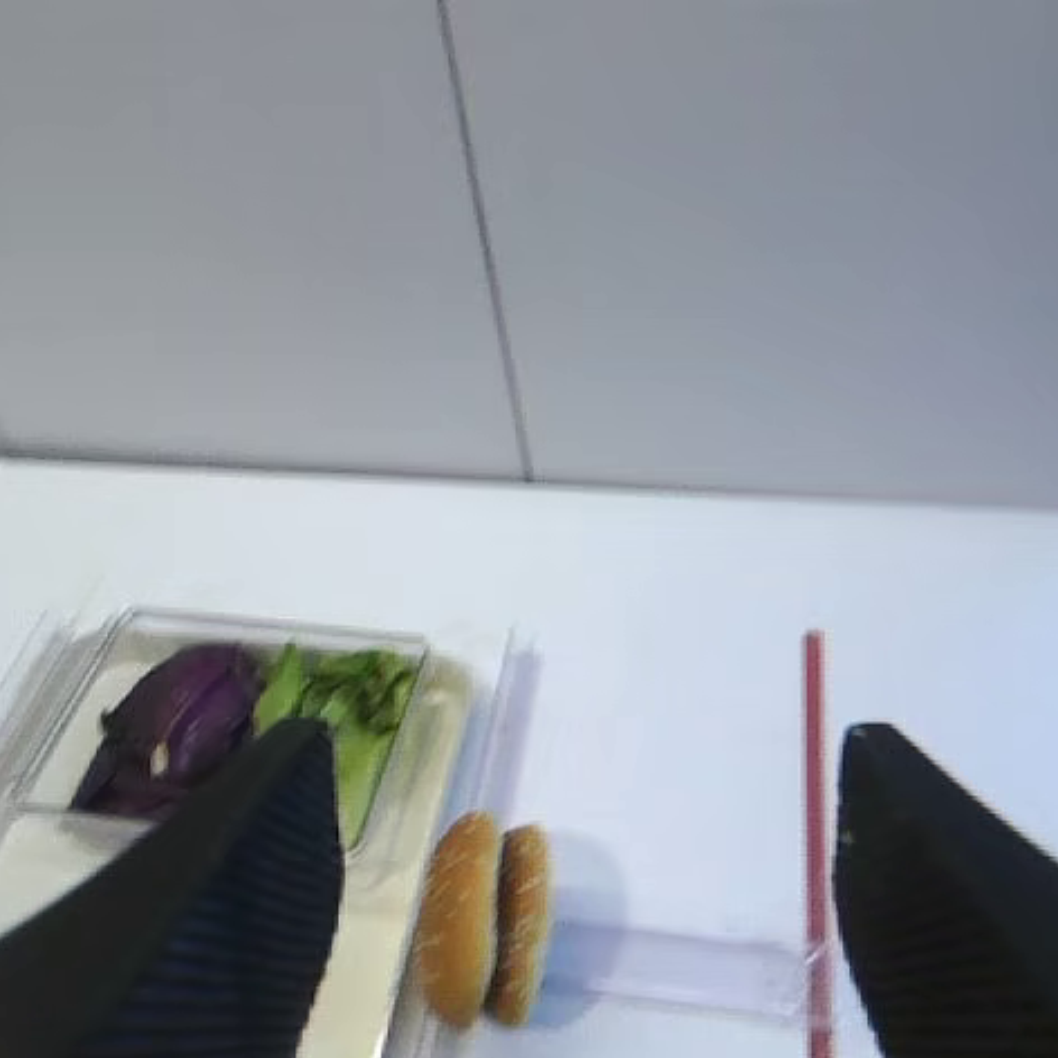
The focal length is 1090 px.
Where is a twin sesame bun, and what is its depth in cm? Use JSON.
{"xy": [480, 940], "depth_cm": 44.4}
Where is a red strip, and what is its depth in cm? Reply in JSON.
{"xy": [819, 1007], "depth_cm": 50.7}
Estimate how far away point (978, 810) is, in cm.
9.7
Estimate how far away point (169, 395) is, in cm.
75.3
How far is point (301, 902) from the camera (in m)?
0.10
